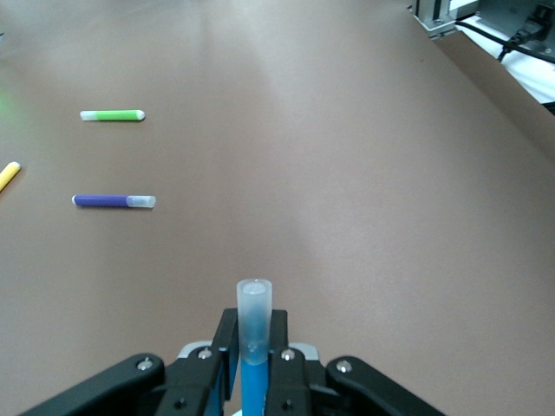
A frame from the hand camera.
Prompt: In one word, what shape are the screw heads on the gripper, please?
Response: Round

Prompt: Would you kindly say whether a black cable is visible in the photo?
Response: Yes, it is.

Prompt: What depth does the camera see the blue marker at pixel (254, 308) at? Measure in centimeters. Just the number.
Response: 14.2

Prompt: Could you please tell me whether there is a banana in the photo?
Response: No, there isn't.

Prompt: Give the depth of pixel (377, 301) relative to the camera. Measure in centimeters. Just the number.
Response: 30.7

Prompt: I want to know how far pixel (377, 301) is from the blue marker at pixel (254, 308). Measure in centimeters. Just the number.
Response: 19.8

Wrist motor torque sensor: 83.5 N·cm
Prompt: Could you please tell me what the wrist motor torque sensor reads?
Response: The wrist motor torque sensor reads 83.5 N·cm.

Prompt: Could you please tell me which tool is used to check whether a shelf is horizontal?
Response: A spirit level.

